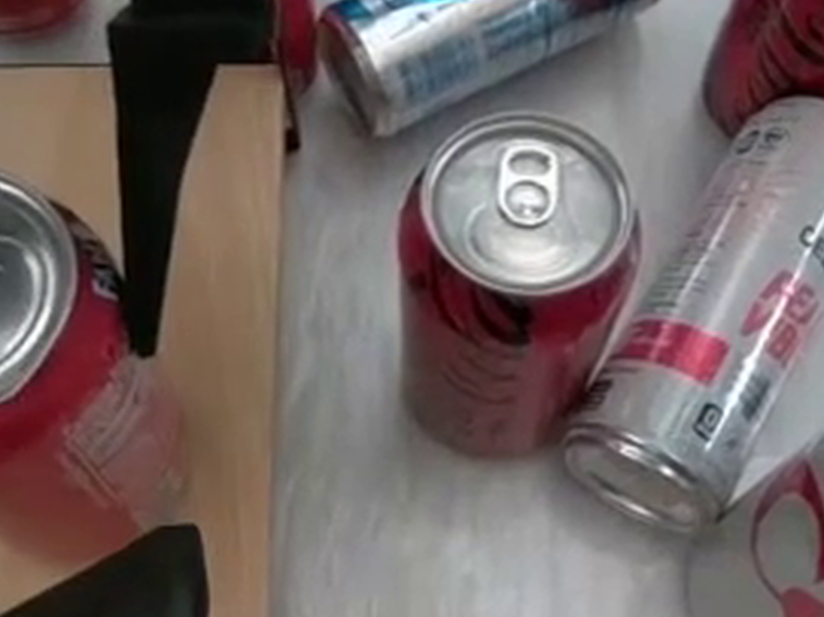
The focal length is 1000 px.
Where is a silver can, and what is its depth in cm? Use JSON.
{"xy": [703, 354], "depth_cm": 31.1}
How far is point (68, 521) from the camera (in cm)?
23.4
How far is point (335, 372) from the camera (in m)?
0.37
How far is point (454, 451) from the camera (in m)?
0.36
